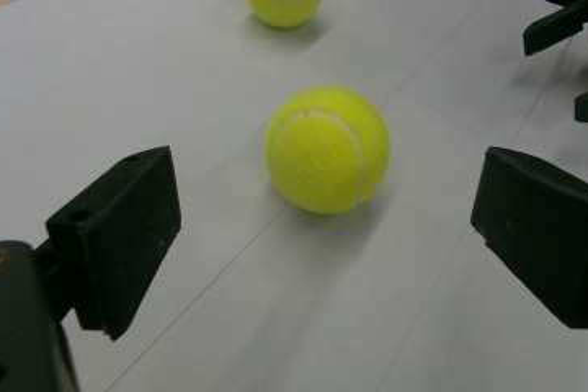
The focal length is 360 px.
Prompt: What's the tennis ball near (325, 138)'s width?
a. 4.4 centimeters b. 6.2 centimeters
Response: b

